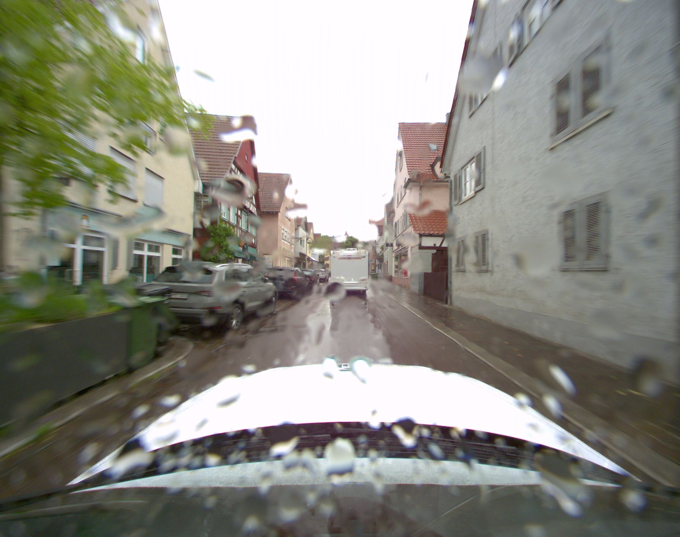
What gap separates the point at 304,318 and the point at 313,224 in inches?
1704

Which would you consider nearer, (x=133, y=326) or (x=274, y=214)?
(x=133, y=326)

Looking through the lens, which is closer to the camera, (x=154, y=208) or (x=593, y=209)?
(x=593, y=209)

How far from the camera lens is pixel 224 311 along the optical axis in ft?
18.4

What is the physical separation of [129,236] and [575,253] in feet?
41.0

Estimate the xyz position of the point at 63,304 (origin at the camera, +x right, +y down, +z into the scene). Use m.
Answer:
(-3.21, 0.42, 2.90)

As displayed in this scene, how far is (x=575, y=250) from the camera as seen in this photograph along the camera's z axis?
4603 mm

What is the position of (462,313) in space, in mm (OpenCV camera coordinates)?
(3815, 1479, 8228)

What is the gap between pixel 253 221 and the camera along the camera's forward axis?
22.2 meters

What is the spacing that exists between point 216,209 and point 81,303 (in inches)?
495

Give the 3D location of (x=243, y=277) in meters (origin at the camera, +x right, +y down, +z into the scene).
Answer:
(-2.31, 0.24, 5.78)

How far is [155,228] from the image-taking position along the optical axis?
10.4 meters

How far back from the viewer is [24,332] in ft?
8.04

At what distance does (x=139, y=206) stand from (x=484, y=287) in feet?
40.4

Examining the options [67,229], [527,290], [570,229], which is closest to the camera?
[570,229]

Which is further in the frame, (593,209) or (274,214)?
(274,214)

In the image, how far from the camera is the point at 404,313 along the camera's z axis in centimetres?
837

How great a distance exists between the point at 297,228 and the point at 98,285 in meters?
34.3

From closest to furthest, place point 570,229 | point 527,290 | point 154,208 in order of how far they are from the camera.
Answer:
point 570,229, point 527,290, point 154,208

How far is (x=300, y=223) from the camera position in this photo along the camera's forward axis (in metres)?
37.2

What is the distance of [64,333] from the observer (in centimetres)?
277

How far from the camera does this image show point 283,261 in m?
30.1

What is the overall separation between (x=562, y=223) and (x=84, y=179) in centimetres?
748
